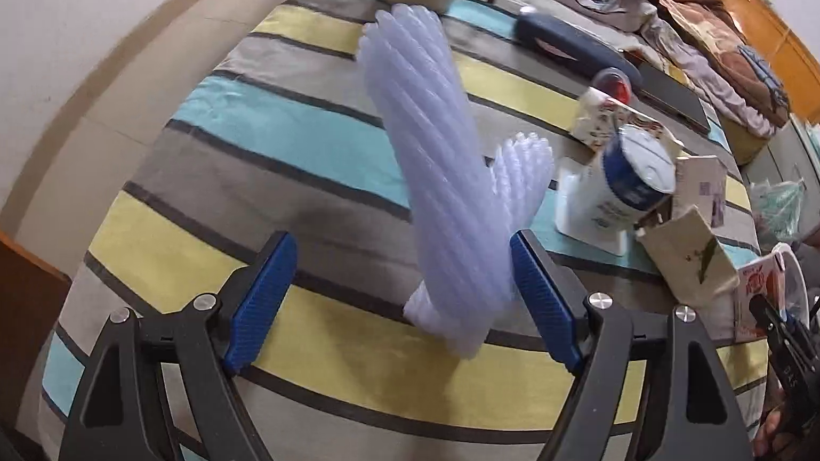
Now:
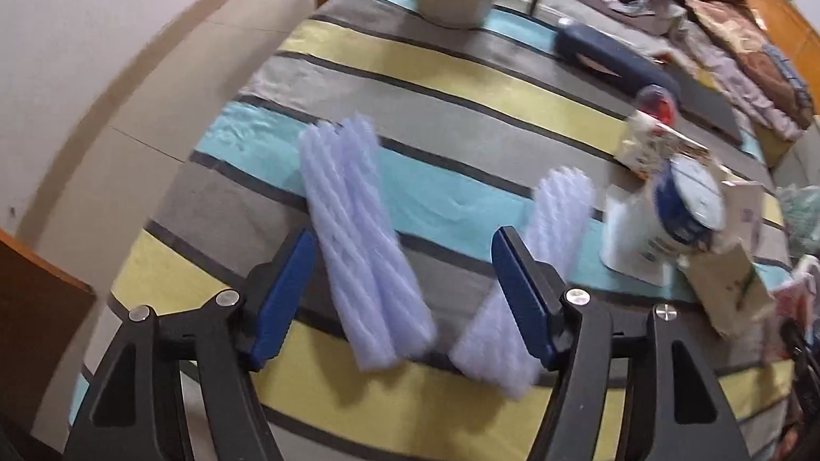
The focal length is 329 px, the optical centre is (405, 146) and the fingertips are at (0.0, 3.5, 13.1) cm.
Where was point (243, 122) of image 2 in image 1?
[217, 93]
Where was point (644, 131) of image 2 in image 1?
[596, 105]
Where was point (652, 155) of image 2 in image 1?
[604, 129]
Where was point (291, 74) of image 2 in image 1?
[264, 52]
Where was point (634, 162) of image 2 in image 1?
[587, 136]
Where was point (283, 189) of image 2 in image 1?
[252, 152]
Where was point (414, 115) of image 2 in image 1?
[377, 89]
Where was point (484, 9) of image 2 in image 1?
out of view
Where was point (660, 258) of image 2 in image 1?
[614, 225]
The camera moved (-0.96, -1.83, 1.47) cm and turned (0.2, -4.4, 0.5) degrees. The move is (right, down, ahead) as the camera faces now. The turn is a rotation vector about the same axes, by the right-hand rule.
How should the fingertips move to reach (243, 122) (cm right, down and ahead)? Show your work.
Match in image 1: (217, 93)
Lens distortion: too large to triangulate
Depth by eye ≈ 18.6 cm
Right of the camera ≈ -10.0 cm
Down from the camera ≈ -1.5 cm
Offset = (right, down, depth) − fingertips = (-10.0, -1.5, 18.6) − (0.0, 3.5, 13.1) = (-10.0, -5.0, 5.5) cm
Would closing now pinch that exact spot? no
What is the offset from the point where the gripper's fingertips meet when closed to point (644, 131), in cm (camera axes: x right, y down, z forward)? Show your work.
Match in image 1: (596, 105)
Lens distortion: too large to triangulate
Depth by eye ≈ 16.8 cm
Right of the camera ≈ 15.2 cm
Down from the camera ≈ -1.0 cm
Offset = (right, down, depth) − fingertips = (15.2, -1.0, 16.8) − (0.0, 3.5, 13.1) = (15.2, -4.5, 3.7) cm
Would closing now pinch that exact spot? no
